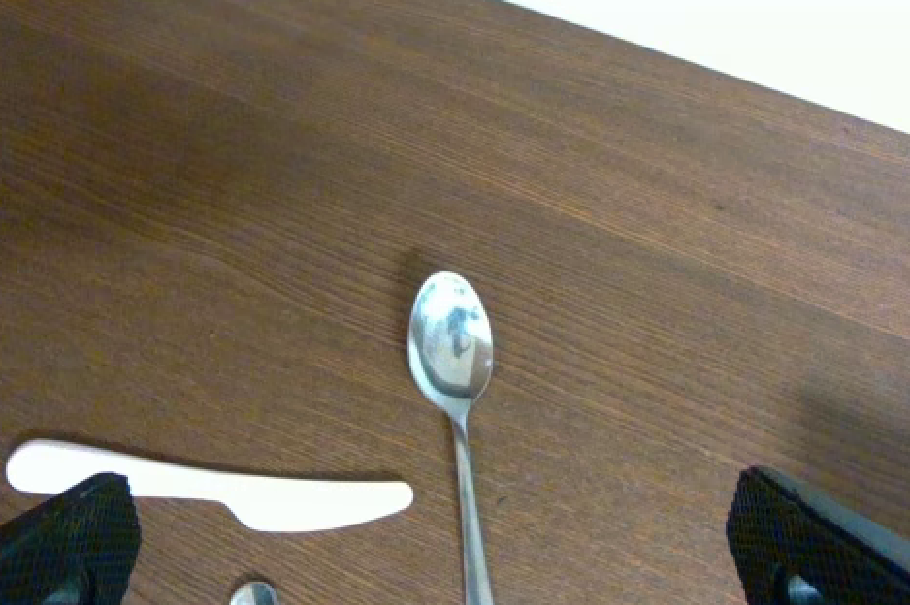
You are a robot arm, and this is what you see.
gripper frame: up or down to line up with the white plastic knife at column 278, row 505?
down
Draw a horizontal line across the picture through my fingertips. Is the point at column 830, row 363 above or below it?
Above.
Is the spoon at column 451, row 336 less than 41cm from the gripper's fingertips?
Yes.
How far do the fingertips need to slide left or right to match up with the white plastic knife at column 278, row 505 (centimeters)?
left 7.0
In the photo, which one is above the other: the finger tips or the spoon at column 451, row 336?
The spoon at column 451, row 336.
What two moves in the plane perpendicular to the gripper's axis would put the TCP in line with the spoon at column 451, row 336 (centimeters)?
right 0.6; down 8.0
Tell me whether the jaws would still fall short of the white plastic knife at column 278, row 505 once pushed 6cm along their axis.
Yes.
